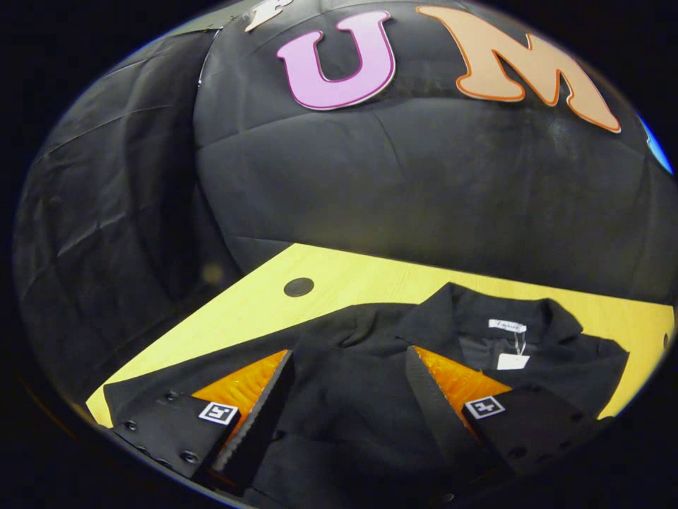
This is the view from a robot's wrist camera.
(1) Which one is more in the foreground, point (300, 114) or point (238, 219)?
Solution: point (300, 114)
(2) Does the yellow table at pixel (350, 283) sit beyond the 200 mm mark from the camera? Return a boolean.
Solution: true
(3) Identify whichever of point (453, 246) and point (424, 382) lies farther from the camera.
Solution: point (453, 246)
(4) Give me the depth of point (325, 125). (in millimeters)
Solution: 410 mm
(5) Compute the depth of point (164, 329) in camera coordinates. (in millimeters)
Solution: 724 mm
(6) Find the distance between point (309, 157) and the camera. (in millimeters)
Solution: 462 mm
